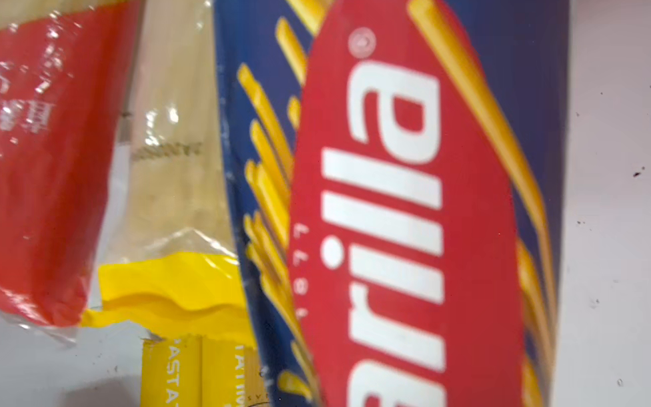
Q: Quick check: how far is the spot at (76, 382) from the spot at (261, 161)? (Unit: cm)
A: 68.7 cm
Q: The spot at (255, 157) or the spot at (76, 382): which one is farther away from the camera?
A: The spot at (76, 382)
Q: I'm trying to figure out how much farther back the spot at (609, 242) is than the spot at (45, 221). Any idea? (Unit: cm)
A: 23.8 cm
